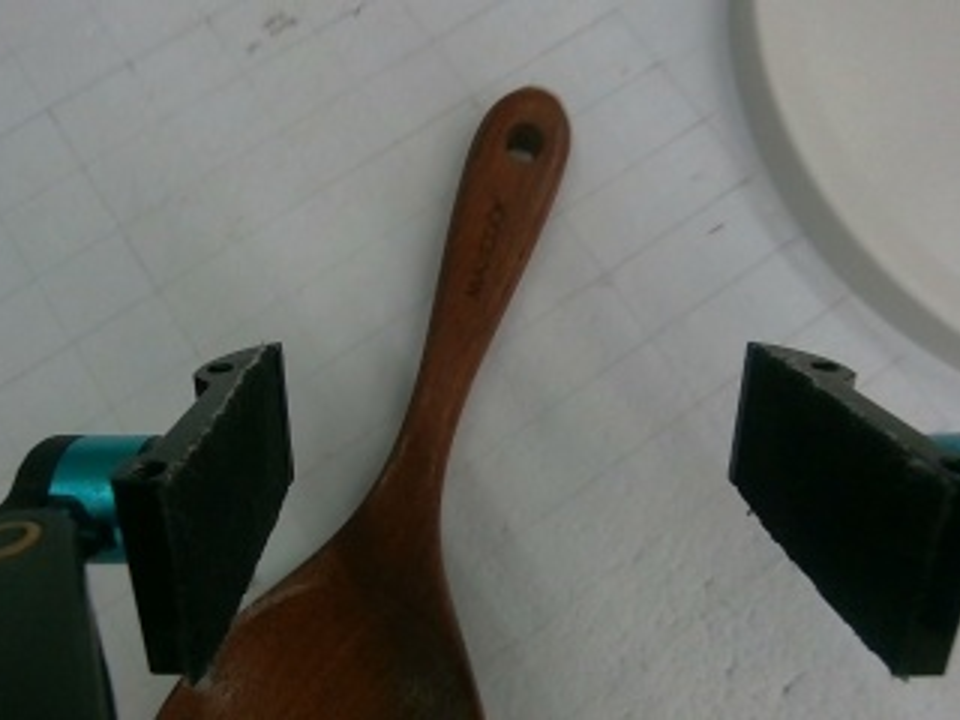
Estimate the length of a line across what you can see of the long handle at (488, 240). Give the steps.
Actual size: about 10.8 cm
Edges: (398, 514), (539, 90)
Apparent size = sqrt((539 - 398)^2 + (514 - 90)^2) = 447 px
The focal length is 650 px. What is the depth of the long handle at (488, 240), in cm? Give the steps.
Depth = focal length * actual size / apparent size = 650 * 10.8 / 447 = 15.7 cm
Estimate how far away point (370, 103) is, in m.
0.170
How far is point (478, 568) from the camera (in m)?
0.151
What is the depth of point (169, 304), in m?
0.162
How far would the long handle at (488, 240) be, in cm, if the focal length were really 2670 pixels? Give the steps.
Depth = focal length * actual size / apparent size = 2670 * 10.8 / 447 = 64.5 cm
